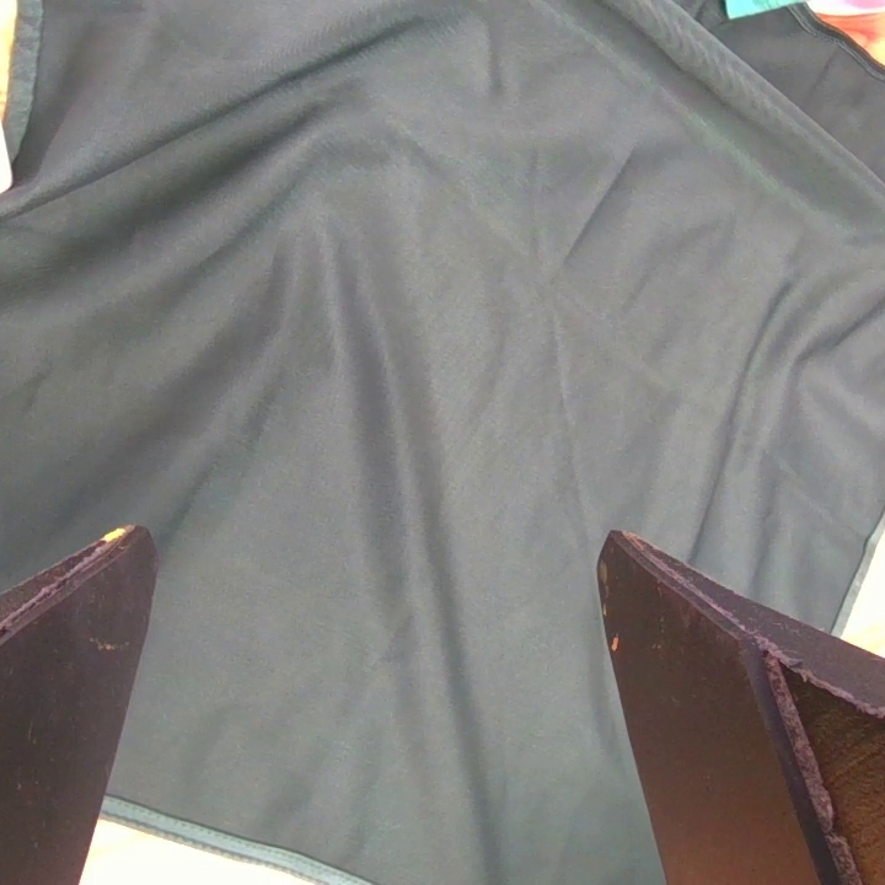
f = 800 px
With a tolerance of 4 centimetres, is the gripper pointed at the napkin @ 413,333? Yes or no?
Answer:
No
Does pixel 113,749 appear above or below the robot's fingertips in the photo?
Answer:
In the photo, pixel 113,749 is below the robot's fingertips.
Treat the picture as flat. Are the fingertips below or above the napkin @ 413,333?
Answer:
The fingertips appear below the napkin @ 413,333 in the picture.
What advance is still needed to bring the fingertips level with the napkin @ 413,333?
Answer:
14.0 centimetres from the fingertips.
